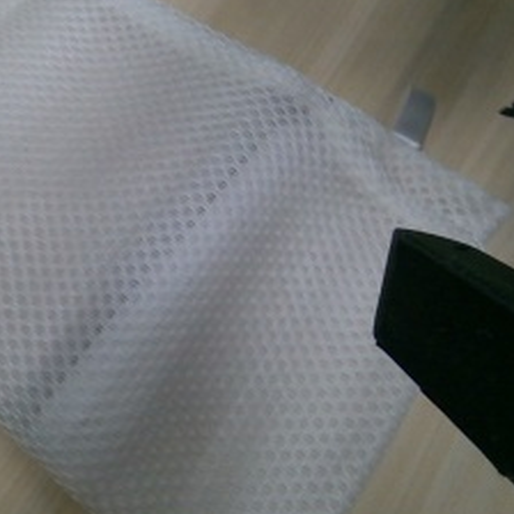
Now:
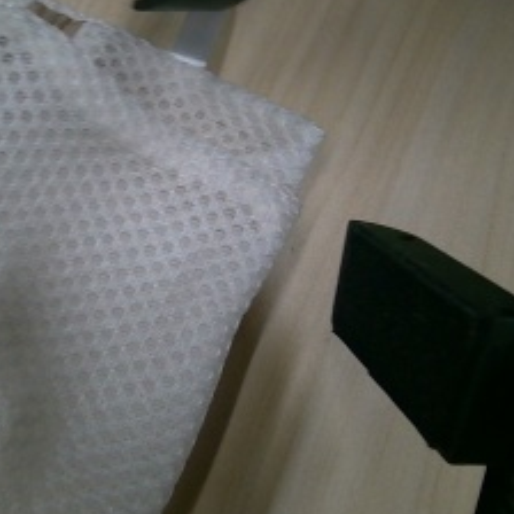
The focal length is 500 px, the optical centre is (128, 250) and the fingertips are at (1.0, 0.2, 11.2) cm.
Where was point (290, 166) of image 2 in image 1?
[478, 228]
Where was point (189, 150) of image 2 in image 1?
[409, 204]
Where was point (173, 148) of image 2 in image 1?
[400, 201]
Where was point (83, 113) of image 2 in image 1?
[348, 166]
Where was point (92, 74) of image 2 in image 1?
[358, 140]
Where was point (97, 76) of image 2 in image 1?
[360, 142]
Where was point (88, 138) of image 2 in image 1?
[347, 185]
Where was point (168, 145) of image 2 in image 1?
[397, 198]
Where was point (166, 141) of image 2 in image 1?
[396, 195]
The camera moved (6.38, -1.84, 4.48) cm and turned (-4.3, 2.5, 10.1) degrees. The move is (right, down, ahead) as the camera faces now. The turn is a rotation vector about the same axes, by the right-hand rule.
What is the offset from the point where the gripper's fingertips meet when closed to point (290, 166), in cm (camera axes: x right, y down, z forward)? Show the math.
In image 1: (478, 228)
Lens distortion: small
Corrected for the turn = (478, 228) rotated by (4.3, -2.5, -10.1) degrees = (438, 133)
Shift in x = 438 − 290 = 148 px
Pixels from centre = 438 − 128 = 310 px
Depth = (focal length × move right − pixels from centre × move ahead) / shift = (500 × 6.38 − 310 × 4.48) / 148 = (3190 − 1388.8) / 148 = 1801.2 / 148 = 12.2 cm
Right of the camera = (x − centre x) × depth / focal length = (290 − 128) × 12.2 / 500 = 4.0 cm
Down from the camera = (y − centre y) × depth / focal length = (166 − 250) × 12.2 / 500 = -2.0 cm
Offset = (right, down, depth) − fingertips = (4.0, -2.0, 12.2) − (1.0, 0.2, 11.2) = (3.0, -2.2, 1.0) cm
Would closing now pinch that exact spot? no
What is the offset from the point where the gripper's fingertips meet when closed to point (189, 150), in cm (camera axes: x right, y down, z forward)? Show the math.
In image 1: (409, 204)
Lens distortion: small
Corrected for the turn = (409, 204) rotated by (4.3, -2.5, -10.1) degrees = (369, 121)
Shift in x = 369 − 189 = 180 px
Pixels from centre = 369 − 128 = 241 px
Depth = (focal length × move right − pixels from centre × move ahead) / shift = (500 × 6.38 − 241 × 4.48) / 180 = (3190 − 1079.68) / 180 = 2110.32 / 180 = 11.7 cm
Right of the camera = (x − centre x) × depth / focal length = (189 − 128) × 11.7 / 500 = 1.4 cm
Down from the camera = (y − centre y) × depth / focal length = (150 − 250) × 11.7 / 500 = -2.3 cm
Offset = (right, down, depth) − fingertips = (1.4, -2.3, 11.7) − (1.0, 0.2, 11.2) = (0.4, -2.5, 0.5) cm
Would closing now pinch that exact spot? no
